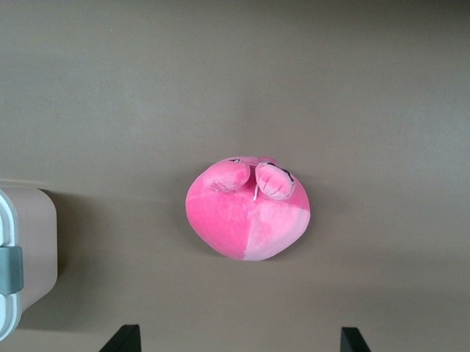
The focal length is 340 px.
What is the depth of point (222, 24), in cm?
55.1
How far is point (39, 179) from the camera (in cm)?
58.8
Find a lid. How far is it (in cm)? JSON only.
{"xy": [2, 249], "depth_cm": 45.1}
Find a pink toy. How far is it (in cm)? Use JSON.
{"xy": [248, 206], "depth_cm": 44.8}
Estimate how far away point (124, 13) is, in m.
0.549
